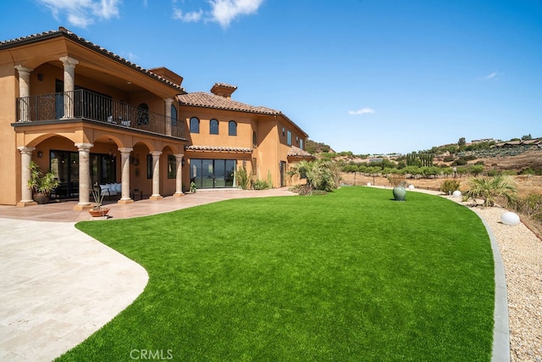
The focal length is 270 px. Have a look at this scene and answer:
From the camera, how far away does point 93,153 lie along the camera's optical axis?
17609 millimetres

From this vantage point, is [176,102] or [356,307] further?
[176,102]

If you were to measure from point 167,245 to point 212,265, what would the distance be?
6.93 ft

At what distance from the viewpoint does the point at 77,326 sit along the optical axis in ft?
11.8

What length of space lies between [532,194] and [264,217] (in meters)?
17.1

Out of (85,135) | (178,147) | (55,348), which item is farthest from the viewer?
(178,147)

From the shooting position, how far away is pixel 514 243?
27.0 feet

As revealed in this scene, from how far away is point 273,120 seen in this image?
1020 inches

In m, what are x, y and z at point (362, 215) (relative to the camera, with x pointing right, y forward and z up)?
(3.85, 11.23, -1.47)

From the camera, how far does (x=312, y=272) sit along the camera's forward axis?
5363mm

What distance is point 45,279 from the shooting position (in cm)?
507

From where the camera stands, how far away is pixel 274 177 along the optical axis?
2630 centimetres

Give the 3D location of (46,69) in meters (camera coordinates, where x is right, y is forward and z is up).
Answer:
(-11.95, 14.12, 5.90)

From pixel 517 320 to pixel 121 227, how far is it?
10.3 meters

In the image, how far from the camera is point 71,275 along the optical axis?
523 centimetres

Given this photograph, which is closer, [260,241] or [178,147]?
[260,241]

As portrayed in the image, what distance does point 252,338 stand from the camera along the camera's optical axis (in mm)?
3377

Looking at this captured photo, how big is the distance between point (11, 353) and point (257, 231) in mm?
6052

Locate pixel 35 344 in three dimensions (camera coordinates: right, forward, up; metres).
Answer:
(-2.87, 3.23, -1.99)

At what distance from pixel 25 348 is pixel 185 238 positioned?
4644mm

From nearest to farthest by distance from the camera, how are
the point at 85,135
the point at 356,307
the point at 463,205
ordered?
the point at 356,307, the point at 85,135, the point at 463,205

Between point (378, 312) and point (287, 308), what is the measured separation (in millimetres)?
1363

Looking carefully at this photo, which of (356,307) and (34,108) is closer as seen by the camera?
(356,307)
